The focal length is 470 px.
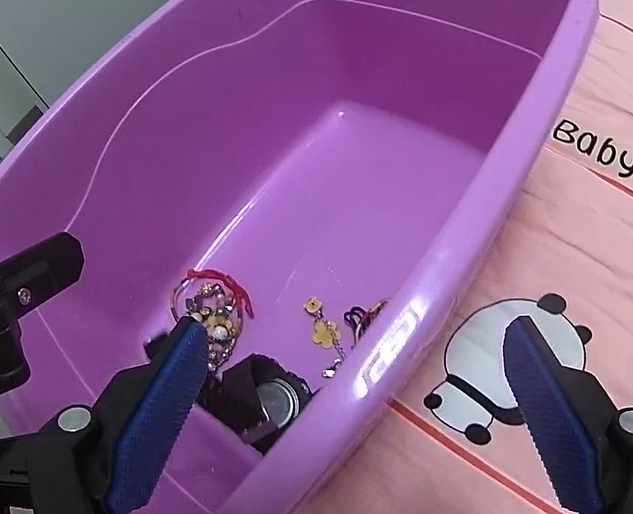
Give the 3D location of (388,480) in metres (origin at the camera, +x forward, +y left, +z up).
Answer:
(0.275, -0.044, -0.146)

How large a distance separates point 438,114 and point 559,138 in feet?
0.367

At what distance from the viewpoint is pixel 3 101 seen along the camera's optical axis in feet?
4.451

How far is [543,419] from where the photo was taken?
9.0 centimetres

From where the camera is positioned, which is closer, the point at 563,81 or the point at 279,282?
the point at 563,81

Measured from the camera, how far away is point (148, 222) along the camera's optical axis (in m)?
0.336

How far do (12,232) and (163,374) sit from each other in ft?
0.734

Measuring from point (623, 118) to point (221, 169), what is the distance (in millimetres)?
362

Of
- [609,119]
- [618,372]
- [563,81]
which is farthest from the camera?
[609,119]

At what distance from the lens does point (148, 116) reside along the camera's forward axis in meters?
0.297

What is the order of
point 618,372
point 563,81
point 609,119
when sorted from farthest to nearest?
point 609,119 → point 618,372 → point 563,81

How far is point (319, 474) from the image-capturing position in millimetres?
123

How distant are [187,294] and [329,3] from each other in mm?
266

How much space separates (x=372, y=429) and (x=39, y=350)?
0.690ft

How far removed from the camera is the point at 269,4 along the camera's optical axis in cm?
32.1

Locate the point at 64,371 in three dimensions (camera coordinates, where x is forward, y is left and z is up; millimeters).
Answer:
(242, 149, -70)

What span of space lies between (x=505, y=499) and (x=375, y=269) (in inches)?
7.46

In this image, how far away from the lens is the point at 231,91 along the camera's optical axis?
339 mm

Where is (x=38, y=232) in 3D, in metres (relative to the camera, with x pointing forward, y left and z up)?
(0.265, 0.181, 0.012)

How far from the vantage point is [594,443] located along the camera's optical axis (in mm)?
70

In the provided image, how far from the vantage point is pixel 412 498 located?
0.265 m

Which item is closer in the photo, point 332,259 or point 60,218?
point 60,218

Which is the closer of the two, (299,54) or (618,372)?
(618,372)
